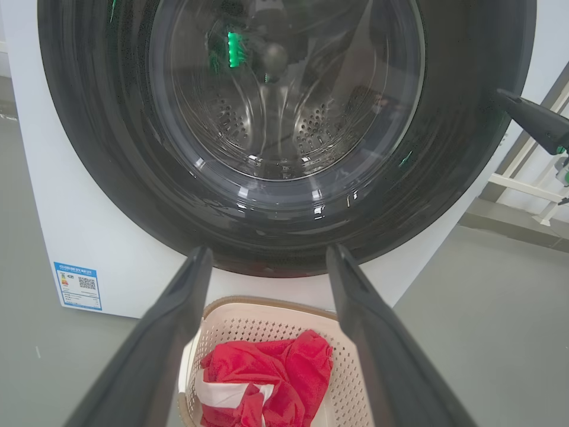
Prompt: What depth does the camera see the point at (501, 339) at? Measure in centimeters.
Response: 76

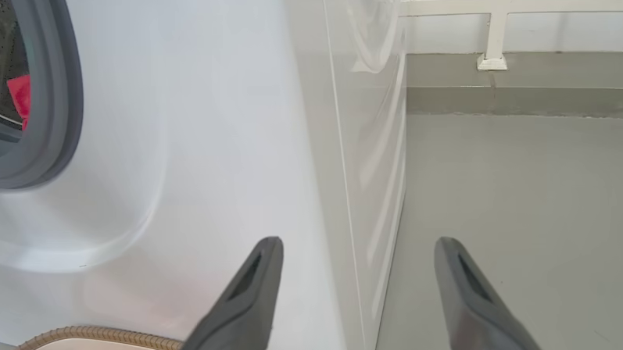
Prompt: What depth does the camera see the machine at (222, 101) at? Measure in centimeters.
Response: 18

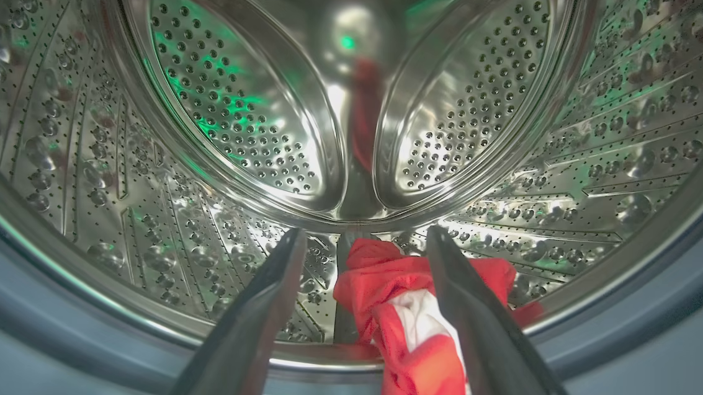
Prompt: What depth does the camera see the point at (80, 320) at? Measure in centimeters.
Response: 15

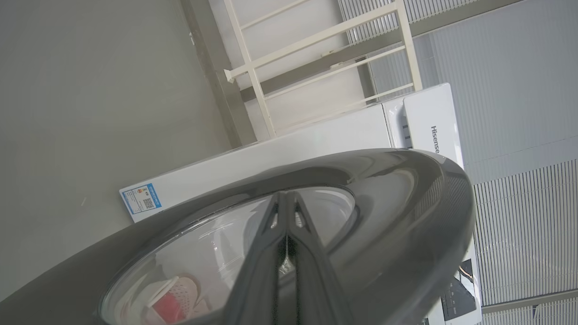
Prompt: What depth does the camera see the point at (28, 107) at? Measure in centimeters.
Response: 45

